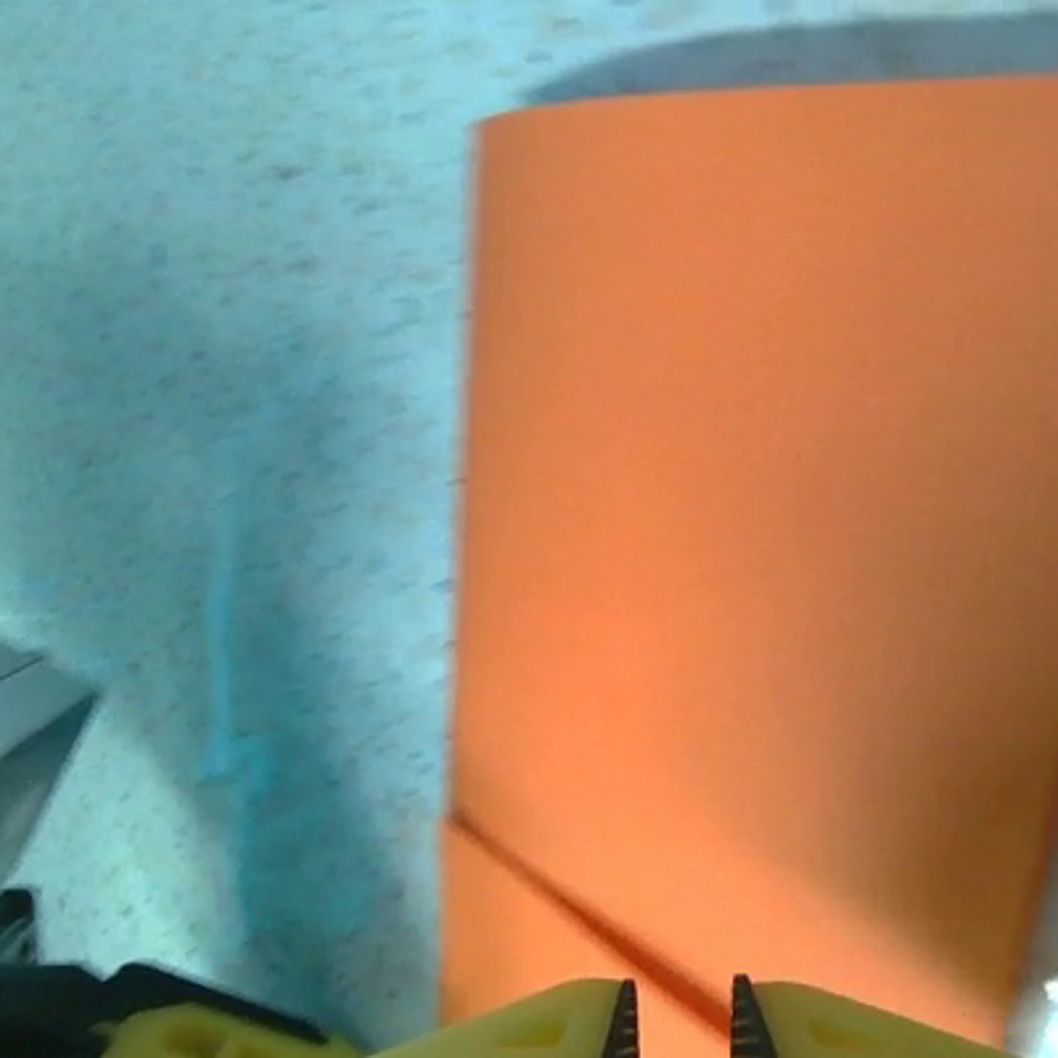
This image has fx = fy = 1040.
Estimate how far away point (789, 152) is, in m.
0.107
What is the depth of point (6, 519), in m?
0.345
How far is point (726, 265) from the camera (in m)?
0.115
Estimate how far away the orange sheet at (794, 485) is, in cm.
11.6
